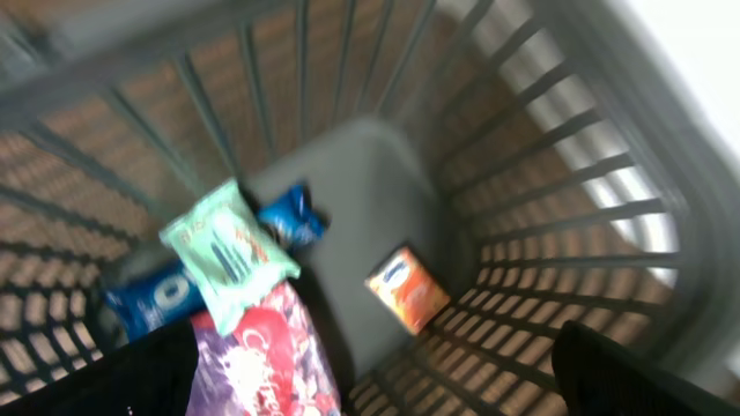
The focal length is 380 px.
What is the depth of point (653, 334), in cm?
20.7
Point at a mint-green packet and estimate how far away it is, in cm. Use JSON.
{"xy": [237, 264], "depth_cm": 31.7}
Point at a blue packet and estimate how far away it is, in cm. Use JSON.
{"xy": [291, 221], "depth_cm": 36.3}
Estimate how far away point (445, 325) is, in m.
0.363
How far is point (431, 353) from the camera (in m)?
0.331
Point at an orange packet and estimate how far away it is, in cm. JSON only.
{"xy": [405, 287], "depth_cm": 37.5}
